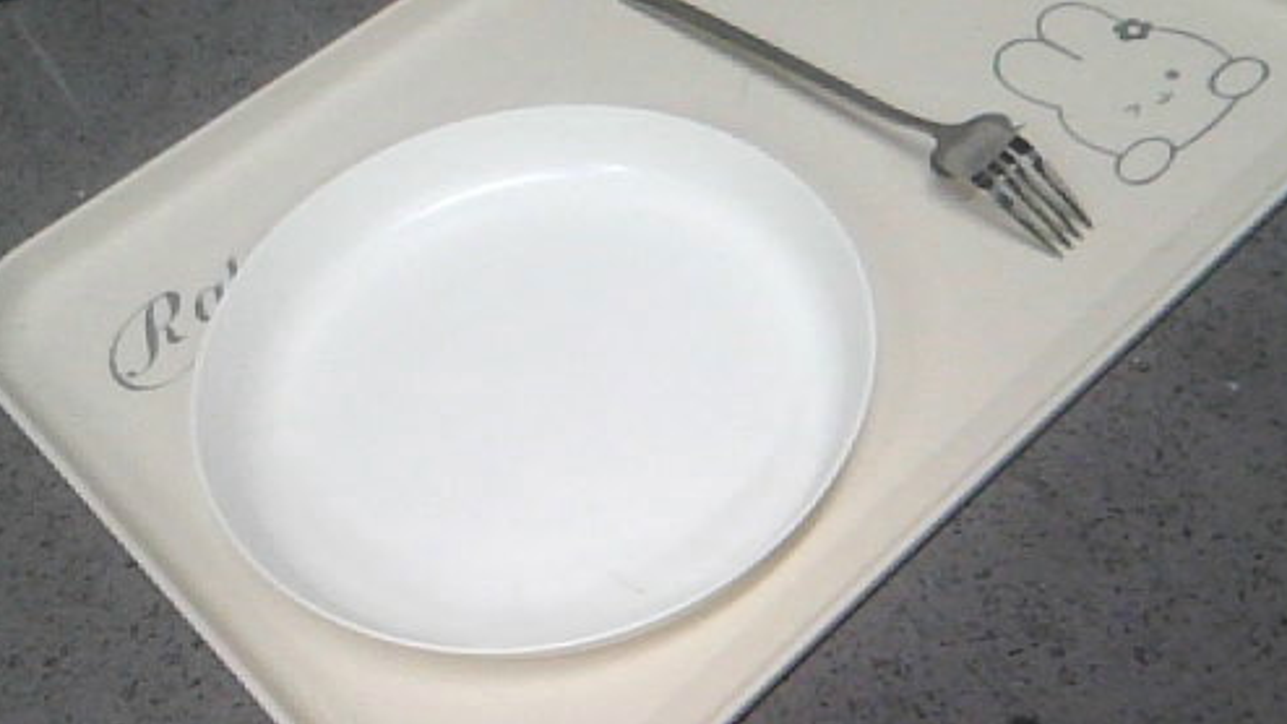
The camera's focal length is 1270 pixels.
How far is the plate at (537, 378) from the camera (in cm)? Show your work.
Real size: about 18.6 cm
Edges: (196, 381), (871, 381)
Size in pixels = 871 - 196 = 675 px
Distance = focal length * real size / size in pixels = 1270 * 18.6 / 675 = 35.0 cm
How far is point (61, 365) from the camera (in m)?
0.384
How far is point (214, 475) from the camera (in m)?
0.340
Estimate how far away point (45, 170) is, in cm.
43.5
